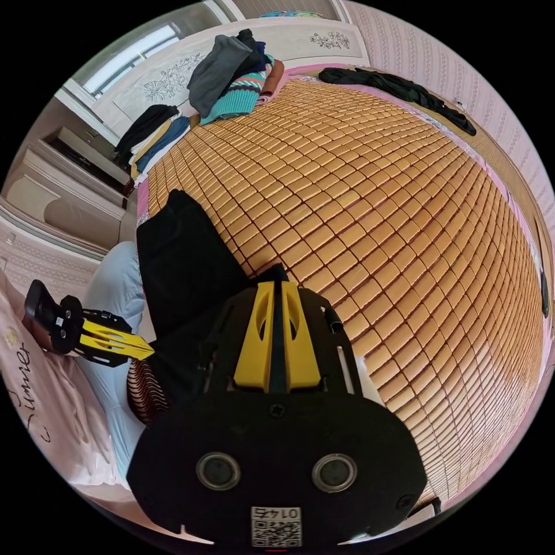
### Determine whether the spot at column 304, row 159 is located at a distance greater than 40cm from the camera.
No.

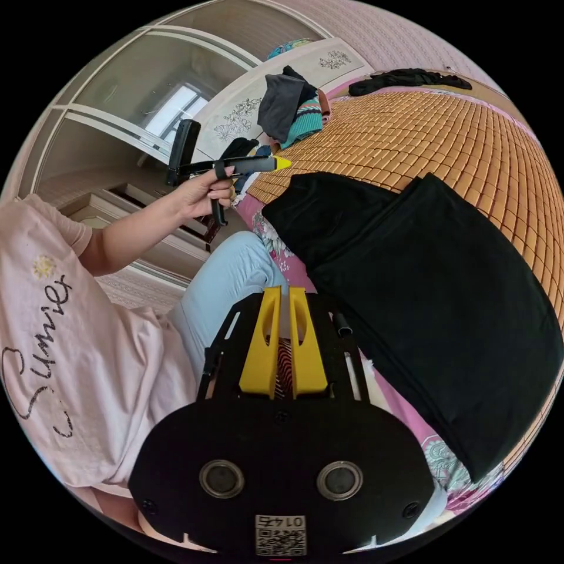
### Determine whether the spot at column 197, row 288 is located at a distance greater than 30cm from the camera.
Yes.

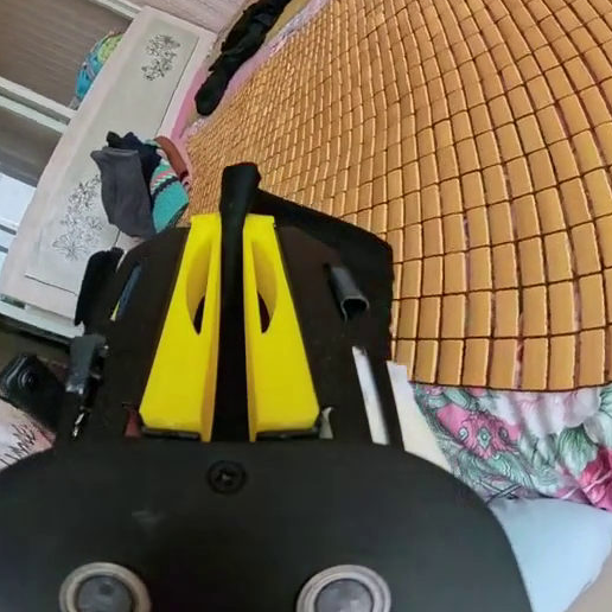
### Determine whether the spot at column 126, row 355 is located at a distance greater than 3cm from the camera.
Yes.

